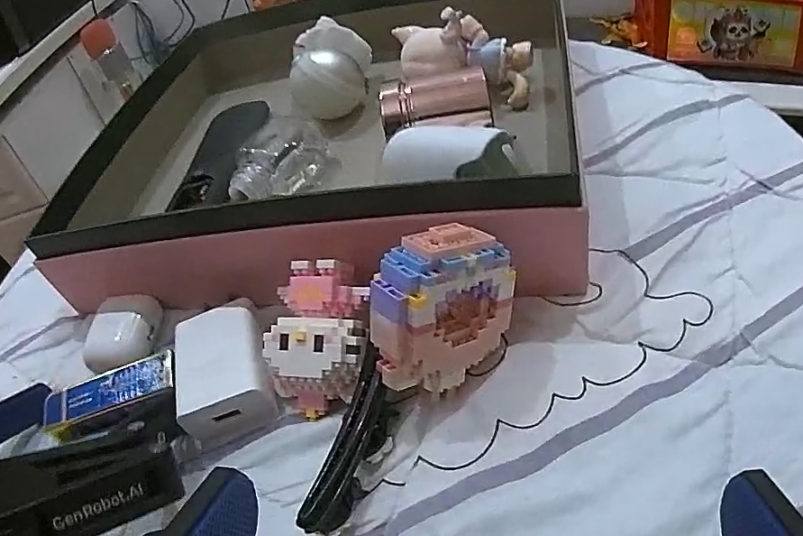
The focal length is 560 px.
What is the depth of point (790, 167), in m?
0.25
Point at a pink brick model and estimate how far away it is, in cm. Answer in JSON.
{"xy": [442, 291], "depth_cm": 17.2}
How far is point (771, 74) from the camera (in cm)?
86.3
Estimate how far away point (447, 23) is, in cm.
28.0
